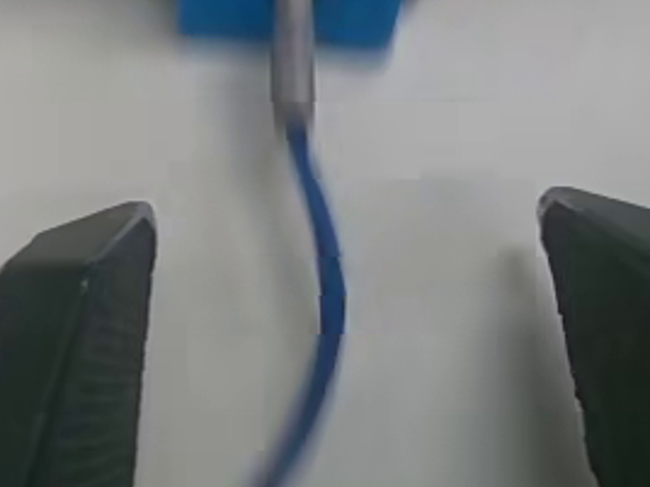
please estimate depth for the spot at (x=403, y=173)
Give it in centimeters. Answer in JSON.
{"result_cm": 11.7}
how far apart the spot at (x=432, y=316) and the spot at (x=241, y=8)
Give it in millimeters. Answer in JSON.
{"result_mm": 45}
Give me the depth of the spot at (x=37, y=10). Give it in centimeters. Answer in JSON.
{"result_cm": 12.5}
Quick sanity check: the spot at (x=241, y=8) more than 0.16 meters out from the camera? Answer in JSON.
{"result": false}
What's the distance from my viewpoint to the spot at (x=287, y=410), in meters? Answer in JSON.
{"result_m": 0.100}
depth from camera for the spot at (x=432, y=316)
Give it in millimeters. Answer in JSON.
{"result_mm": 107}
